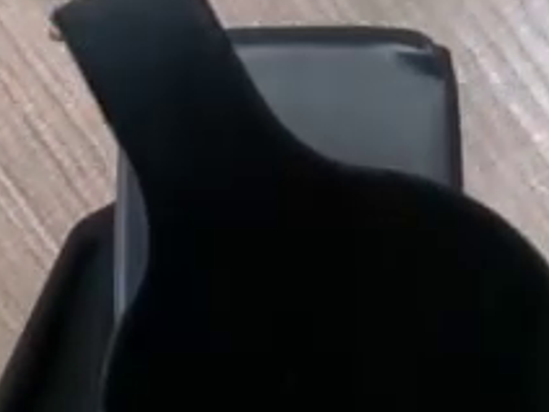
How far does the camera sit from the spot at (431, 6)?
=> Around 19.5 cm.
What's the distance to the spot at (58, 382) from the camera position?
=> Around 9.1 cm.
Find the distance between the spot at (524, 112) and the camera.
=> Around 19.3 cm.
For the log: distance between the spot at (524, 112) and the spot at (58, 382)?
=> Around 13.4 cm.
how far away is the spot at (470, 42) from the camera in this shot
=> Around 19.4 cm.
what depth is the spot at (34, 133) at
=> Around 20.6 cm.
